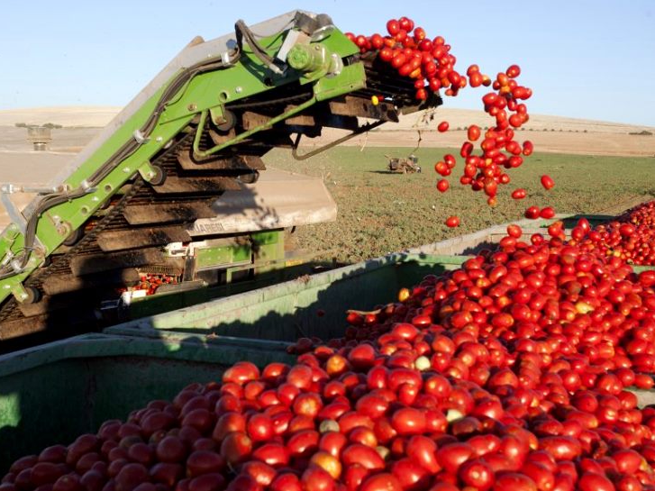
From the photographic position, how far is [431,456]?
6.23 ft

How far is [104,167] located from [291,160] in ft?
144

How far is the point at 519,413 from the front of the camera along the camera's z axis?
2283 mm

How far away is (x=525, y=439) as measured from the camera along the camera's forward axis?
2059mm

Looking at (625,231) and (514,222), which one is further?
(514,222)

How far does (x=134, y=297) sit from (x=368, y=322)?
2843mm

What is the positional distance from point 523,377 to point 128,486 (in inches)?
60.0

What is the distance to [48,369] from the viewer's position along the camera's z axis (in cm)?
323

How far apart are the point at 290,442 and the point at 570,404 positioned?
1221 millimetres

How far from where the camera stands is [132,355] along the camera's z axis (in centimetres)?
340

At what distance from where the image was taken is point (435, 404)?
215 centimetres

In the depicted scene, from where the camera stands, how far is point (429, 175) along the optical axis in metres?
42.8

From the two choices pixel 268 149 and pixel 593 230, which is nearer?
pixel 268 149

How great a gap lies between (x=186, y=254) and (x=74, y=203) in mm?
2487

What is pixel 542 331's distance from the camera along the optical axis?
3.37m

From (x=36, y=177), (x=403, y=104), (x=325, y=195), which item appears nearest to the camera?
(x=403, y=104)

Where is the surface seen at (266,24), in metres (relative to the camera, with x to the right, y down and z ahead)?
(-0.38, -1.36, 4.15)

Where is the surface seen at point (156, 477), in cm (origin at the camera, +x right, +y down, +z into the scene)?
(-53, 73, 210)

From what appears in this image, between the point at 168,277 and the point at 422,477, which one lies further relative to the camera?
the point at 168,277

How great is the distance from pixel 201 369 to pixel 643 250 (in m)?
5.27

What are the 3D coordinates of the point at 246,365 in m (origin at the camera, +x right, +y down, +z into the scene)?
(-0.30, 0.45, 2.54)

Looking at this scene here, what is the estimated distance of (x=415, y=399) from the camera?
219cm

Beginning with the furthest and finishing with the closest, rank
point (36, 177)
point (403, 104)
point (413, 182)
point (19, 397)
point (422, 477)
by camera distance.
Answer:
point (413, 182) → point (36, 177) → point (403, 104) → point (19, 397) → point (422, 477)
